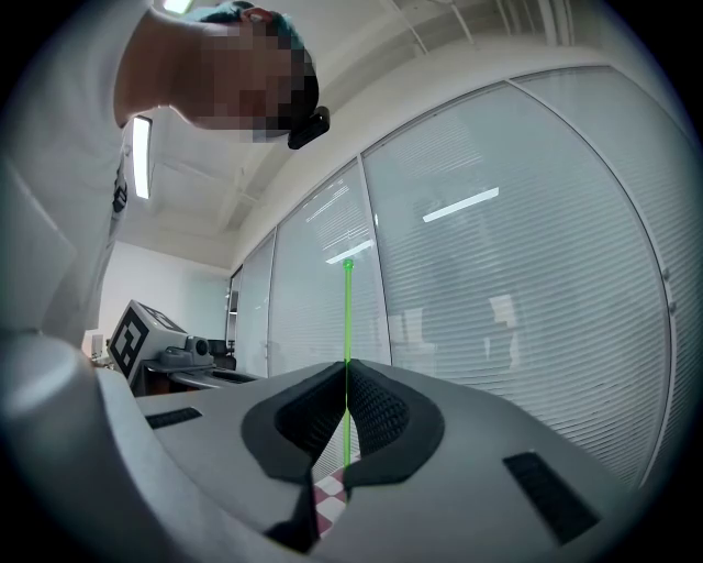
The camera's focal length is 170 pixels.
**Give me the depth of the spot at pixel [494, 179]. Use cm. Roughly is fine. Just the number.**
44

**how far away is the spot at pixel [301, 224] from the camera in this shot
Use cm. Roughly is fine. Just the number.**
122

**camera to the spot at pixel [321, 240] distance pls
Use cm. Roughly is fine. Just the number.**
100

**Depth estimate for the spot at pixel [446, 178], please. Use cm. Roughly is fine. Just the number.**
57

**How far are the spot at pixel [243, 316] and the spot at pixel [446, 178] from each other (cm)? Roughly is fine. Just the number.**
216

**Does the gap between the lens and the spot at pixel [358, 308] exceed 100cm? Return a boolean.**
false

